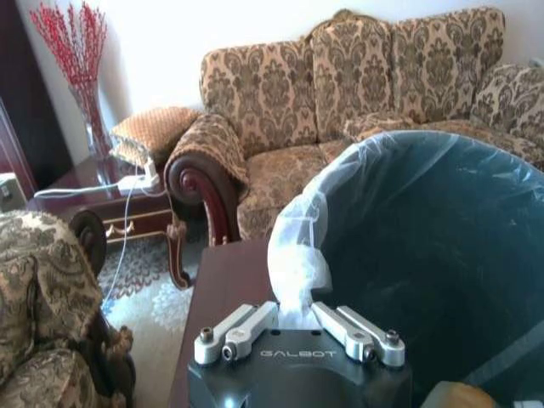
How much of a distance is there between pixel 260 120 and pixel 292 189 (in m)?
0.615

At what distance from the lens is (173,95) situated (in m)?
2.122

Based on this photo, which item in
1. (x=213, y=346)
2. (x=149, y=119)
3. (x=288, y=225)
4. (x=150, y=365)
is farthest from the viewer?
(x=149, y=119)

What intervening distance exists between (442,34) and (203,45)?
165.7cm

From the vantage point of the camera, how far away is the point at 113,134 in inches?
68.94

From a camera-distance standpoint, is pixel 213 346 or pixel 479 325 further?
pixel 479 325

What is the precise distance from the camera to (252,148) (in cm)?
188.8

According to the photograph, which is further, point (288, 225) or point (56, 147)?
point (56, 147)

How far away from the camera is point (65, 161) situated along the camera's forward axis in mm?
2104

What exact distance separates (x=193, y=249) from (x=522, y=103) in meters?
2.107

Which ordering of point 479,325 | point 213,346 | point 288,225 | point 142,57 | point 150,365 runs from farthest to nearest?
point 142,57
point 150,365
point 479,325
point 288,225
point 213,346

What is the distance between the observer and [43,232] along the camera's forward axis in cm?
86.9

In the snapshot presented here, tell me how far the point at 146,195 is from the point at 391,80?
65.40 inches

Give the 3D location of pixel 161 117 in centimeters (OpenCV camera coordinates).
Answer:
(-74.6, -42.5, 178.4)

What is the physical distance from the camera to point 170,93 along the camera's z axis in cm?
211.4

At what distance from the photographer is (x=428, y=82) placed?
1.878 meters

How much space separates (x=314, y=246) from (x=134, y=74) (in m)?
2.278

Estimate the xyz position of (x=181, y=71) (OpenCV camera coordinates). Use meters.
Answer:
(-0.712, -0.753, 2.070)

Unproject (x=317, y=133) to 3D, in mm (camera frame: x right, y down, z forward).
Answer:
(289, -377, 1923)

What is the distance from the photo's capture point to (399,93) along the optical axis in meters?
1.904

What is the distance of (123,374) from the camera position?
1059mm

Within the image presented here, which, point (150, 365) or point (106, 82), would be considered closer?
point (150, 365)

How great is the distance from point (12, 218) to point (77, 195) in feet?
2.285
